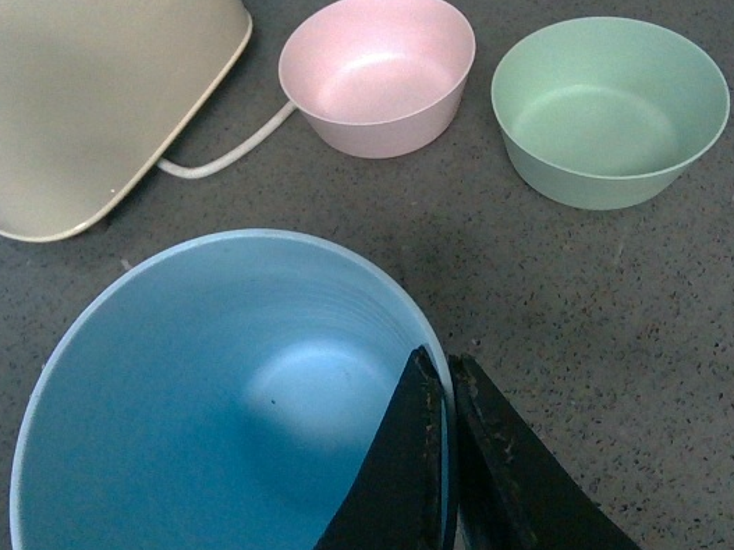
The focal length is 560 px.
> Check whether the green bowl at (x=612, y=109) measures more than 0.2m from side to side.
no
> From the camera's point of view, is the pink bowl at (x=378, y=70) or the held cup farther away?
The pink bowl is further away.
